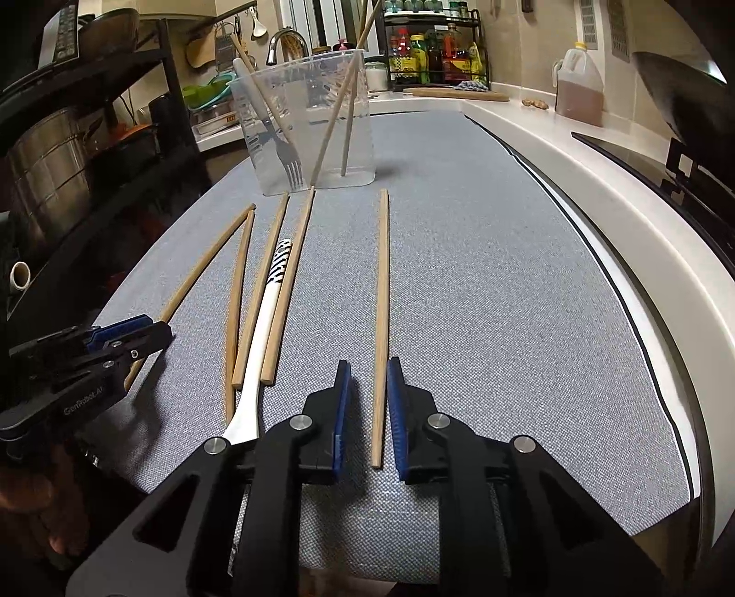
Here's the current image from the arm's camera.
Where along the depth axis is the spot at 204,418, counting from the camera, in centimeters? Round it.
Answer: Depth: 12 cm.
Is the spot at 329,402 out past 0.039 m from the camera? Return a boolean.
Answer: True
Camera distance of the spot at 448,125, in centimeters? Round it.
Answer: Roughly 48 cm from the viewpoint.
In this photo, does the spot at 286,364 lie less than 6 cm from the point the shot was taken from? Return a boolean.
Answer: False
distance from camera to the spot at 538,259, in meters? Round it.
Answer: It's roughly 0.18 m from the lens.
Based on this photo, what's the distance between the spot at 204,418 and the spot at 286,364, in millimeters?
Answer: My estimate is 56 mm.
